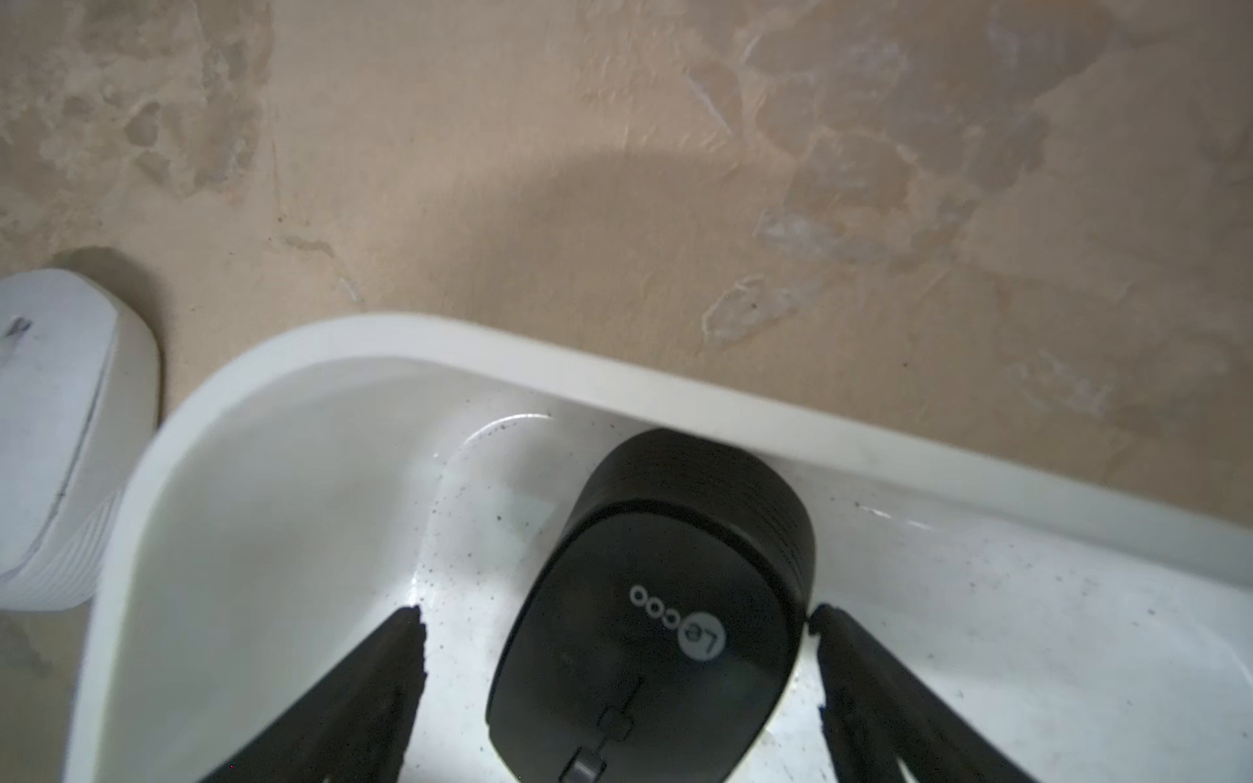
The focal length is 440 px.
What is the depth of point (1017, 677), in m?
0.11
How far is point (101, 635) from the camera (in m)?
0.07
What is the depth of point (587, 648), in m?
0.09
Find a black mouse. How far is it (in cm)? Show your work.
Position in the image: (654, 637)
Edge pixels: (541, 571), (782, 691)
Span in pixels = sqrt((782 - 541)^2 + (691 - 571)^2) = 269 px
Actual span: about 5.2 cm
Distance from the camera = focal length * actual span / span in pixels = 440 * 5.2 / 269 = 8.5 cm
